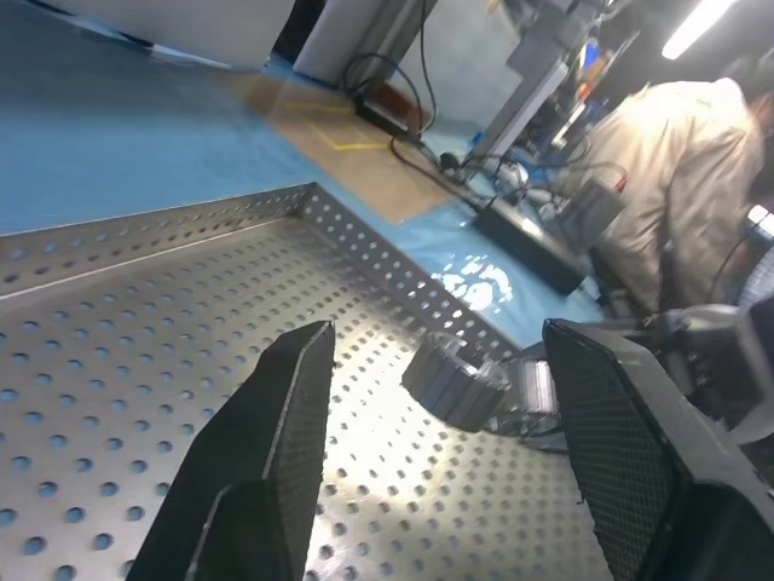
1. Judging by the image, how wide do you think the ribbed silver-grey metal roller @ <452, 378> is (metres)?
Best guess: 0.033 metres.
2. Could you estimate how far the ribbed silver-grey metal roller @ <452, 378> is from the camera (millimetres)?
159 millimetres from the camera.
